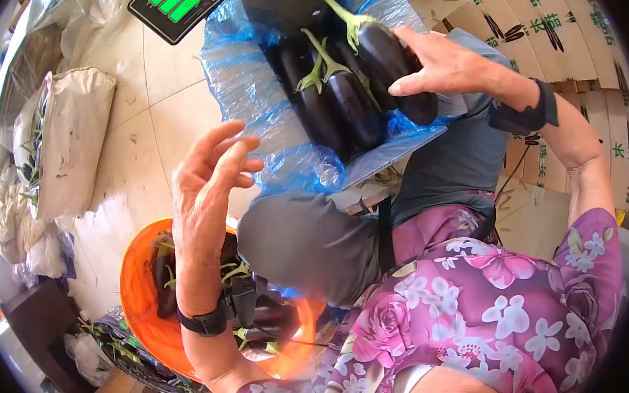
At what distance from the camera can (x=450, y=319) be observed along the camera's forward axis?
176 mm

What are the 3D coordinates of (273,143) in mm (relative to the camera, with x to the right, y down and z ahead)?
(-58, -76, 314)

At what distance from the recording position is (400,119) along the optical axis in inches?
12.99

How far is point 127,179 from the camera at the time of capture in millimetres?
648

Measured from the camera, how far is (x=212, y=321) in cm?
20.5

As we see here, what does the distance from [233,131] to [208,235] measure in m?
0.11

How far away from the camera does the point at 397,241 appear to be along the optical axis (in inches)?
13.66

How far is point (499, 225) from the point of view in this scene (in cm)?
75.8

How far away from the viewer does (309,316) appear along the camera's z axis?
1.408 feet

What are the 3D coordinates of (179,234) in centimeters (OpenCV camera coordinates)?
(-12.1, 3.6, 17.7)

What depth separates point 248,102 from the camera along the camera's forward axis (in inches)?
12.48

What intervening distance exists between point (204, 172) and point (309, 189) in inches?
6.71

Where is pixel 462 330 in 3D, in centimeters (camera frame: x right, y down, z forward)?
(14.2, 13.0, 15.3)

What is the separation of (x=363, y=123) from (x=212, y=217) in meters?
0.29

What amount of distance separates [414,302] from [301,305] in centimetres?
28.1

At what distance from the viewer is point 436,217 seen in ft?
1.07

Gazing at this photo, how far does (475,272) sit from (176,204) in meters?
0.31

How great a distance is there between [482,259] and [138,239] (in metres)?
0.70
